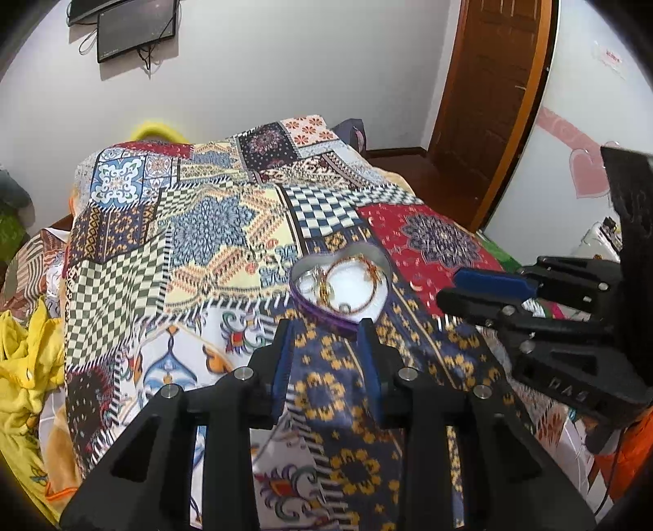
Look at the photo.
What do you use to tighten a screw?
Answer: A screwdriver
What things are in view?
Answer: There is a patchwork-patterned cover, a heart-shaped container with bangle-like rings, yellow cloth, a brown door and black gripper parts.
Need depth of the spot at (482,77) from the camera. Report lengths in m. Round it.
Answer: around 1.15 meters
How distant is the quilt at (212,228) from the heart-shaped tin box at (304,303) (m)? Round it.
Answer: around 0.17 meters
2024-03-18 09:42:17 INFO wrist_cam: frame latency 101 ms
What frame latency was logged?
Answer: The logged frame latency was 101 ms.
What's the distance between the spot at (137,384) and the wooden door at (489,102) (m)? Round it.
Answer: around 2.04 meters
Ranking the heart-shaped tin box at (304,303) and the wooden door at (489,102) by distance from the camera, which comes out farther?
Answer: the wooden door
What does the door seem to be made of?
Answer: The door seems to be made of brown wood.
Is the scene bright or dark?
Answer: The scene is fairly bright, with the patterns on the fabric easy to see.
